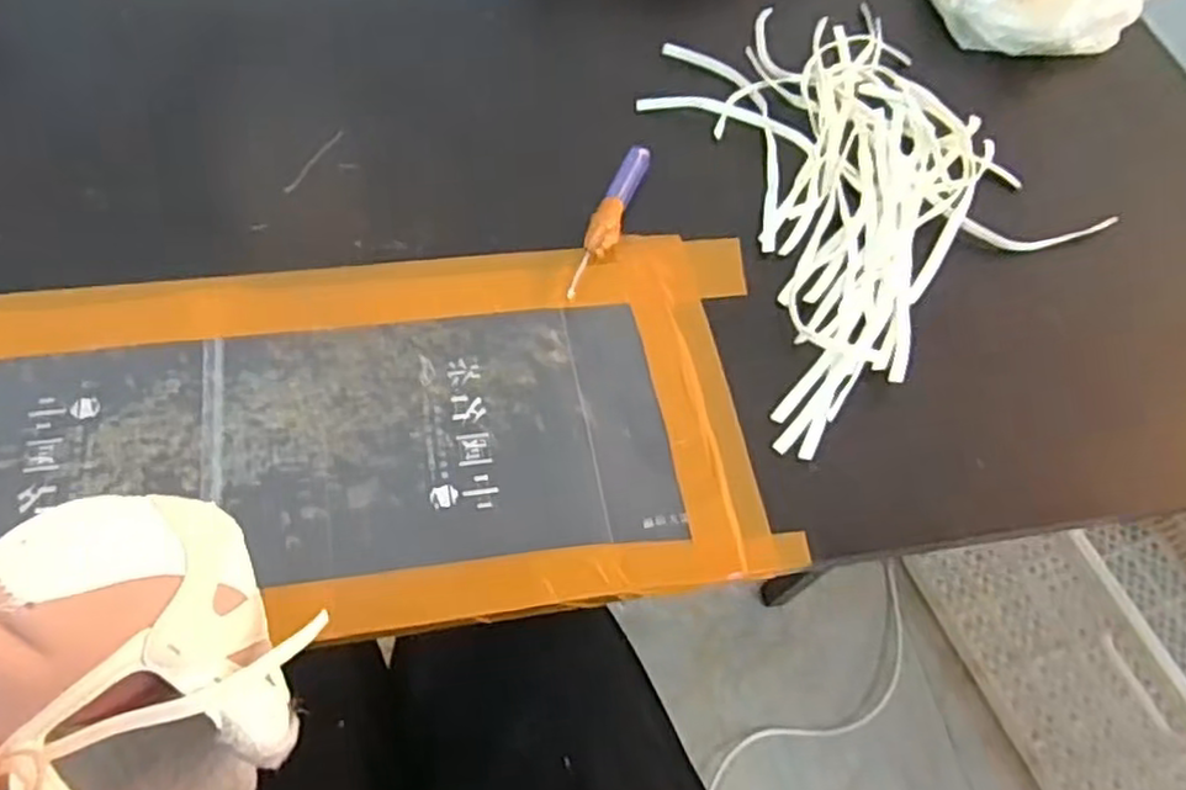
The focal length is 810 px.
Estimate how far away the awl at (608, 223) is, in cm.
48.1
